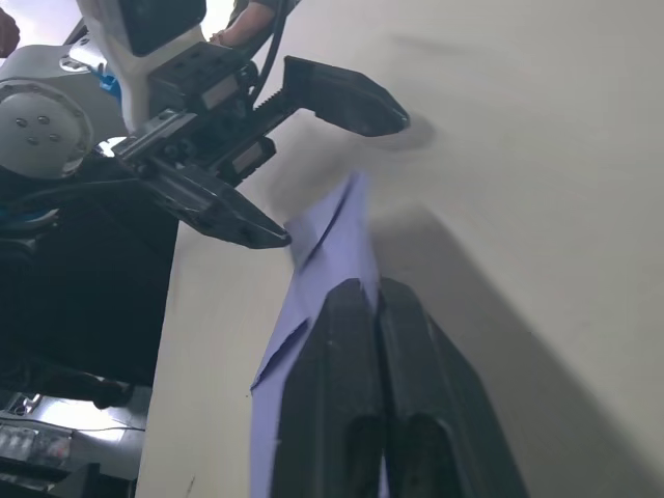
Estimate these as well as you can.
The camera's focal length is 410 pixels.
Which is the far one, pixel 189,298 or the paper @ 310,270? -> Pixel 189,298.
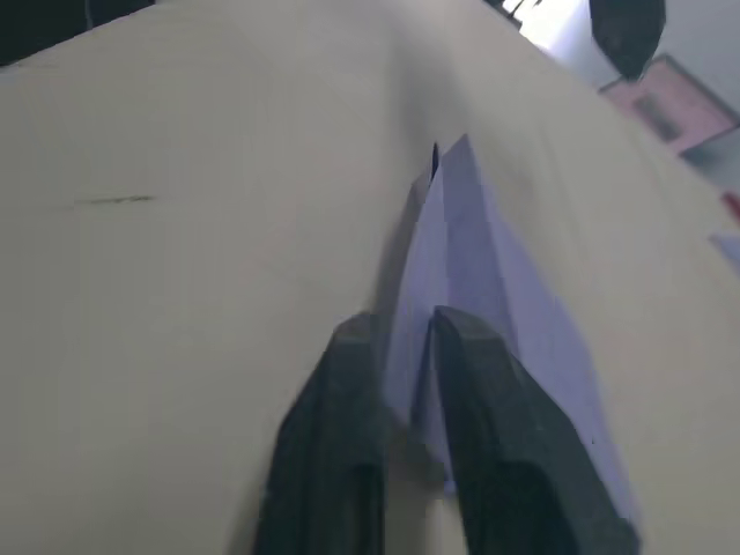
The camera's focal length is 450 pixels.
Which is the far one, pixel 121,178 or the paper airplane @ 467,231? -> The paper airplane @ 467,231.
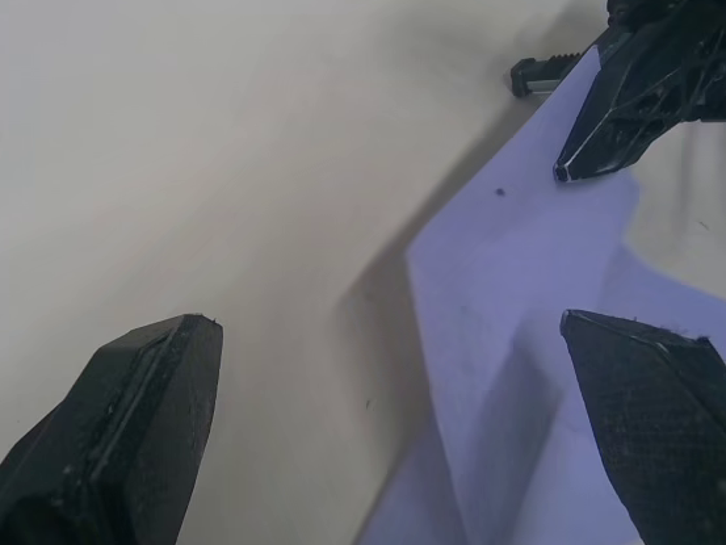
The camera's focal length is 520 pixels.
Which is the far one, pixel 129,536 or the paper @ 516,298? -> The paper @ 516,298.
